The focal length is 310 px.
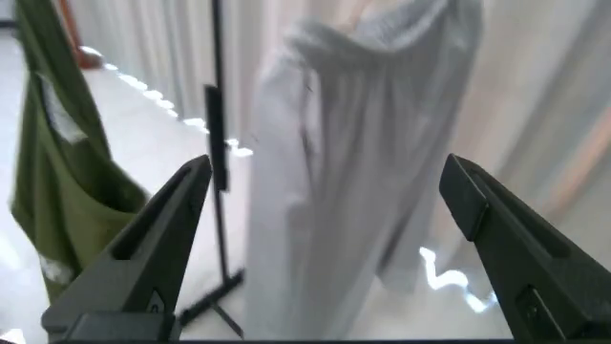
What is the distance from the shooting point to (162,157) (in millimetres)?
1710

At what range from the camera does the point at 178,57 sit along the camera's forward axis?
1908 mm

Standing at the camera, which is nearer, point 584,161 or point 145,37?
point 584,161

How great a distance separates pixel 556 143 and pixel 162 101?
2.259m

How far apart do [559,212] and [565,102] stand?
33.4 centimetres

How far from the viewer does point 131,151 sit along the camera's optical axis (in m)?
1.725

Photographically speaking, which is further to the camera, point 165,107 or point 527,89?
point 165,107

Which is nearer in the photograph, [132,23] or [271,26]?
[271,26]

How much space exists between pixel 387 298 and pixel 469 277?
341mm

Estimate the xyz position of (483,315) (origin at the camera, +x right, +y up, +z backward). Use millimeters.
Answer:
(663, -529, -1114)

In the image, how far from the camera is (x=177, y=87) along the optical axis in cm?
200.8

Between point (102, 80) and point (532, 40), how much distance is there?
109.03 inches

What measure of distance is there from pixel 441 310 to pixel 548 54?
2.891ft

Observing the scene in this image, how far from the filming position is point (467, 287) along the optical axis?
3.926ft

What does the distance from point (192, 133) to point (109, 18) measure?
1.139m

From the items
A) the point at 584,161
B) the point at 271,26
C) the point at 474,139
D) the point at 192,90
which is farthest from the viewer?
the point at 192,90

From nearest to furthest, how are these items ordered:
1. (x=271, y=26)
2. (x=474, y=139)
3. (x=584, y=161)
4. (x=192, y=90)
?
(x=584, y=161)
(x=474, y=139)
(x=271, y=26)
(x=192, y=90)

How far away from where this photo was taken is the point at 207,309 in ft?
3.393

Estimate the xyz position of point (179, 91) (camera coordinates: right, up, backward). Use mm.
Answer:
(-788, 513, -2018)

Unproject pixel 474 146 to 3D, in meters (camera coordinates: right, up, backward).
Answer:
(0.592, 0.081, -1.053)

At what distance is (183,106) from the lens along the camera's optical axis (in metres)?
2.069

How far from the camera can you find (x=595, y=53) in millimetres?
764

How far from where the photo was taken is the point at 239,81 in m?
1.645
